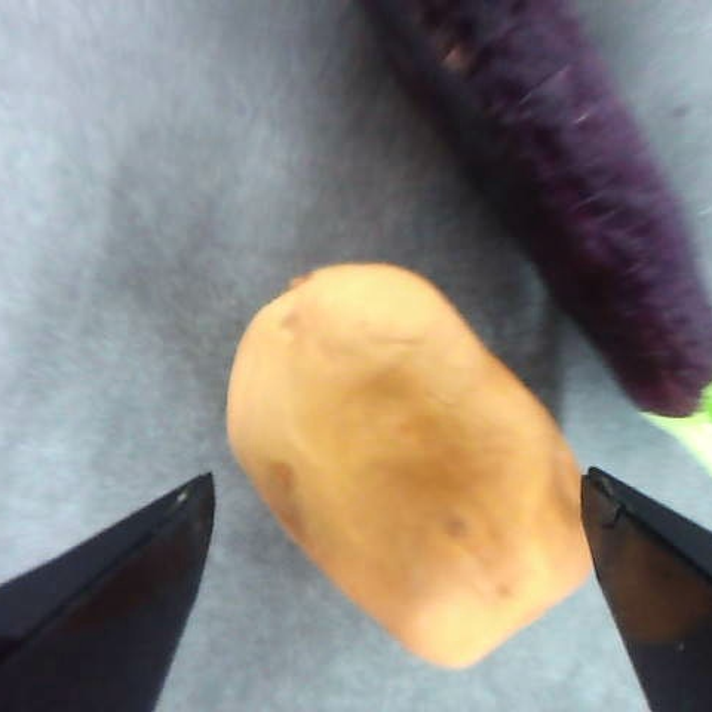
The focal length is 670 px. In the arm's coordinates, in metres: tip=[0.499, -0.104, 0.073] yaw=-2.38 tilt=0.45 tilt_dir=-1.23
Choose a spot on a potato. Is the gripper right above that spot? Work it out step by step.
Potato: at (402, 460)
Spot straight below the gripper: (399, 493)
Error right in the image ≈ 0.001 m
Error up in the image ≈ 0.006 m
Image right, in the arm's axes = (cos(yaw), sin(yaw)) = (cos(-2.38), sin(-2.38)) = (-0.724, -0.690)
Image up, in the arm's axes = (-sin(yaw), cos(yaw)) = (0.690, -0.724)
Move = error right · image right + error up · image up = 0.001 · (-0.724, -0.690) + 0.006 · (0.690, -0.724) = (0.003, -0.005) m
Goal = tip + move = (0.499, -0.104) + (0.003, -0.005) = (0.502, -0.109) m
Length of the move = √(0.003² + (-0.005)²) = 0.006 m
Lined up (within 0.02 m)? 0.006 < 0.02, so yes
